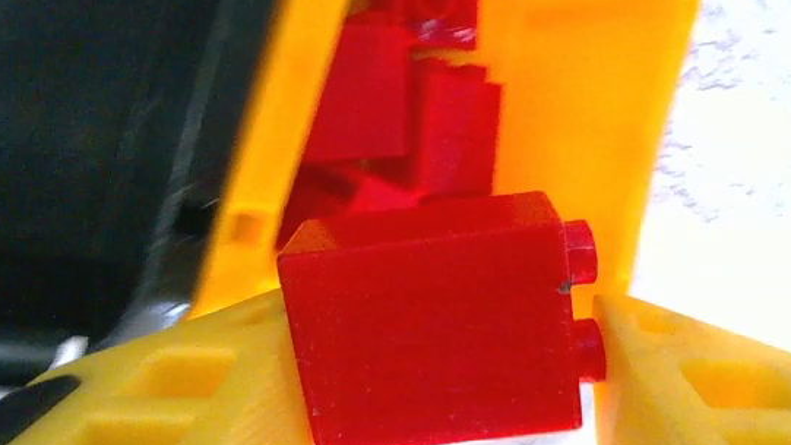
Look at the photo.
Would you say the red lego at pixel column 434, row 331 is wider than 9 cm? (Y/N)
N

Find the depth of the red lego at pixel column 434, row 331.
About 3.1 in

